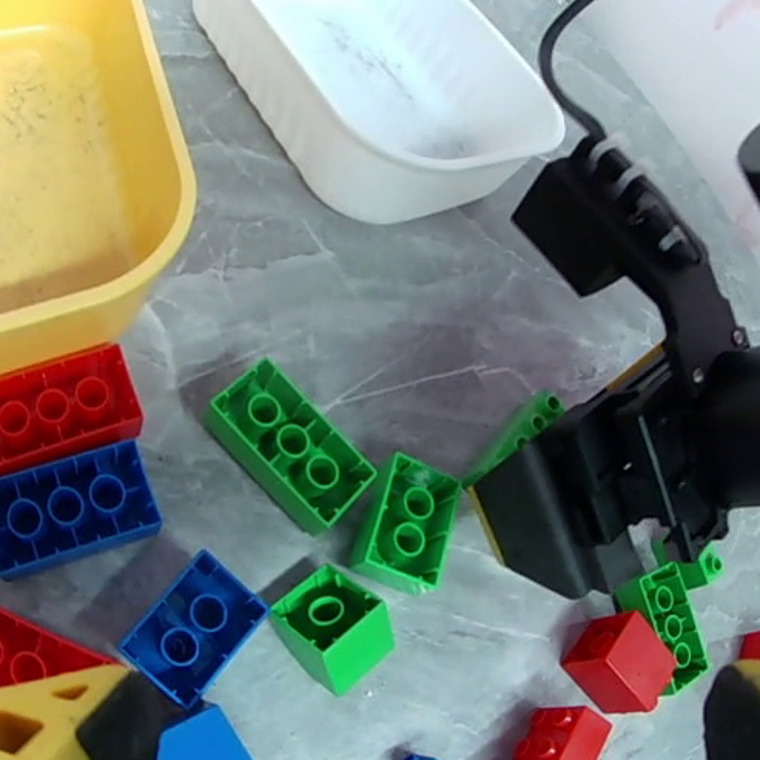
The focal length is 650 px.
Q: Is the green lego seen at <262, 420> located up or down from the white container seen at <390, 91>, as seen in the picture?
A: Down.
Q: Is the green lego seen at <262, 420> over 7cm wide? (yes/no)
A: No.
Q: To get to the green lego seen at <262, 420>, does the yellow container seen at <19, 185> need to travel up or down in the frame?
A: Down.
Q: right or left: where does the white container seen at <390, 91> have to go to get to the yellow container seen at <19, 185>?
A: Left.
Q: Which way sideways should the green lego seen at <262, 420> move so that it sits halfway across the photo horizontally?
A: Right.
